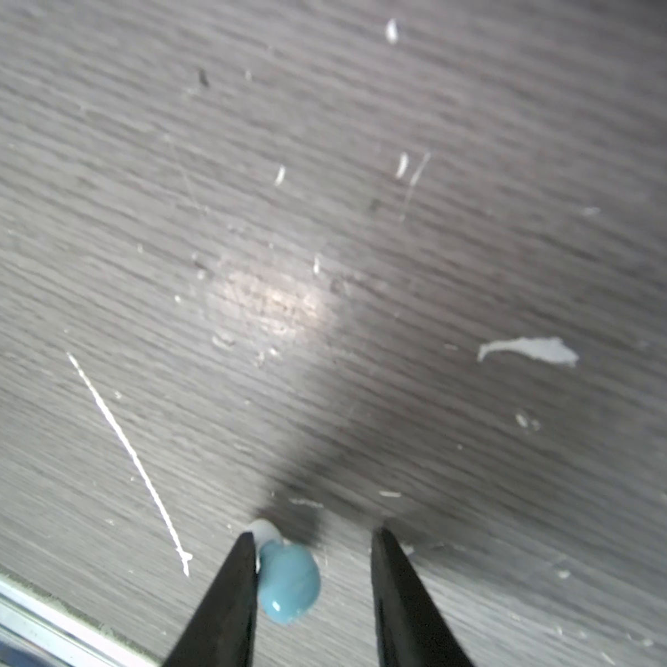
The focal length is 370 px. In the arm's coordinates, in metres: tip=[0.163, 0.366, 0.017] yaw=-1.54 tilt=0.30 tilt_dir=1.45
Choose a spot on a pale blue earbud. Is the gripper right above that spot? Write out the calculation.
Pale blue earbud: at (287, 583)
Where the gripper would land: (323, 549)
Gap right in the picture ≈ -0.006 m
Gap up in the picture ≈ 0.000 m
Picture right, in the arm's axes = (cos(yaw), sin(yaw)) = (cos(-1.54), sin(-1.54)) = (0.031, -1.000)
Picture up, in the arm's axes = (-sin(yaw), cos(yaw)) = (1.000, 0.031)
Move = gap right · picture right + gap up · picture up = -0.006 · (0.031, -1.000) + 0.000 · (1.000, 0.031) = (0.000, 0.006) m
Goal = tip + move = (0.163, 0.366) + (0.000, 0.006) = (0.163, 0.372) m
Length of the move = √(0.000² + 0.006²) = 0.006 m
Lined up (within 0.02 m)? 0.006 < 0.02, so yes
